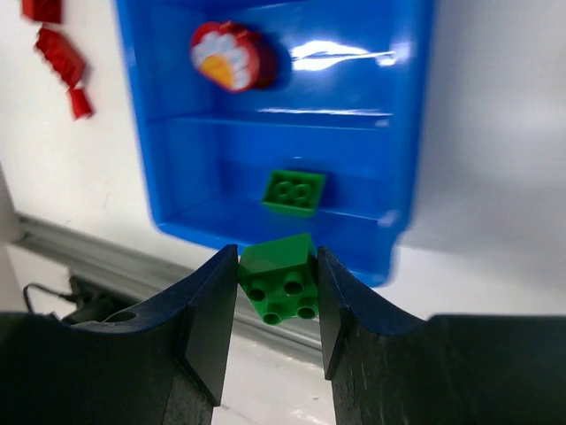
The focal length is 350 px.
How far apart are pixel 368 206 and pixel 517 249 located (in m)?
0.108

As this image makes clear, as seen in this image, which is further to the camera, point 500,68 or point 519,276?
point 519,276

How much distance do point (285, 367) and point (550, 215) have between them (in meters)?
0.296

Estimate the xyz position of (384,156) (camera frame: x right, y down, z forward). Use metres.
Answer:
(0.070, -0.040, 0.258)

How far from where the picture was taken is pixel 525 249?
238 mm

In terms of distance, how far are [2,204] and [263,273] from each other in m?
0.695

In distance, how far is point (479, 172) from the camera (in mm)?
236

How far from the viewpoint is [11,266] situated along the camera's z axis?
65.8 cm

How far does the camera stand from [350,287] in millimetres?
98

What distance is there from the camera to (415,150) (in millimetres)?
239

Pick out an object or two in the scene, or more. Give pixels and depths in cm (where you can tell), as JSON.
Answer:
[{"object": "loose green brick", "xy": [294, 190], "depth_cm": 27.8}, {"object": "blue tray", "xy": [413, 133]}, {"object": "held green brick", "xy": [282, 276], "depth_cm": 13.7}]

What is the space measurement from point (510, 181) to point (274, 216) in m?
0.174

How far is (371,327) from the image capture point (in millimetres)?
68

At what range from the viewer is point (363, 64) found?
0.244 m

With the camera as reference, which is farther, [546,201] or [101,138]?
[101,138]

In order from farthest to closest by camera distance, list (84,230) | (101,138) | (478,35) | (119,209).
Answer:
1. (84,230)
2. (119,209)
3. (101,138)
4. (478,35)

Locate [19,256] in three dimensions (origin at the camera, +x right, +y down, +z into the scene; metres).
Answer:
(-0.501, 0.086, 0.633)

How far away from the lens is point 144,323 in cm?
6.9
